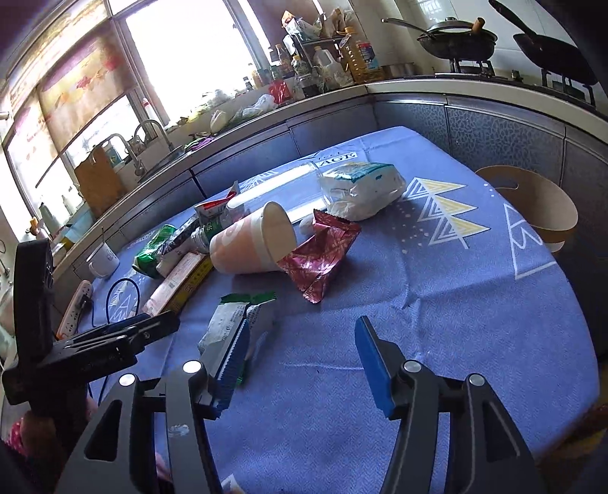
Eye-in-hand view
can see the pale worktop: yes
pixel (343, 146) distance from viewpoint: 0.47 m
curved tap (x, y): (166, 138)
